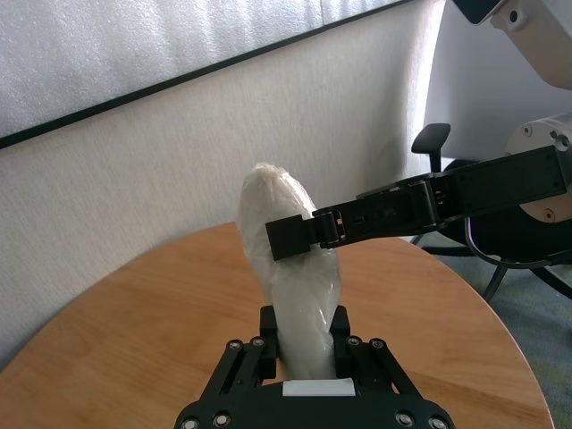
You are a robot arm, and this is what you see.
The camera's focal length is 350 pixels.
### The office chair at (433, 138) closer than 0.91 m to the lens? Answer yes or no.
no

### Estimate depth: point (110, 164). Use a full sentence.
Measured from the camera, point (110, 164) is 52.9 cm away.

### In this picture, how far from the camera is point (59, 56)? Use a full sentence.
In this image, the depth of point (59, 56) is roughly 42.9 cm.

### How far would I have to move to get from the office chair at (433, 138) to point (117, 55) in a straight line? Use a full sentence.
The estimated distance from point (117, 55) to the office chair at (433, 138) is 98.9 cm.

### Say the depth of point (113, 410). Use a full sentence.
Point (113, 410) sits 36.5 cm from the camera.

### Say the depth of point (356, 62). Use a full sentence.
The range from the camera to point (356, 62) is 93.2 cm.

